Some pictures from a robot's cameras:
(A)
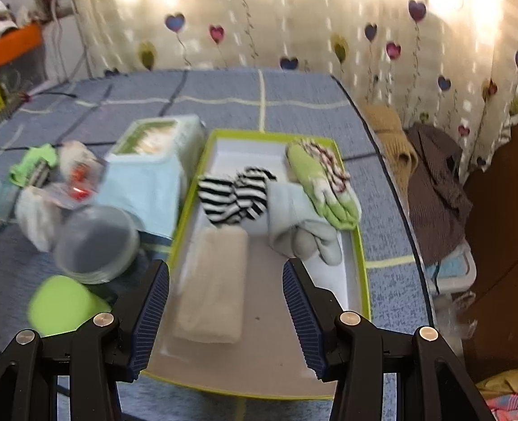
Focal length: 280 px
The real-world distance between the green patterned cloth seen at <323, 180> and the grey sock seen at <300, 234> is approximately 48 millimeters.
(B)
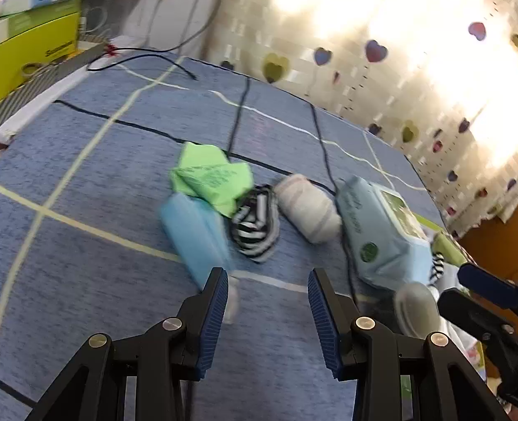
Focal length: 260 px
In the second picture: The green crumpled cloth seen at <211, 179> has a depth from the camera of 268 millimeters.
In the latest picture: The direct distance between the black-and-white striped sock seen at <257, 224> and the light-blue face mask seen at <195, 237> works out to 63 millimeters.
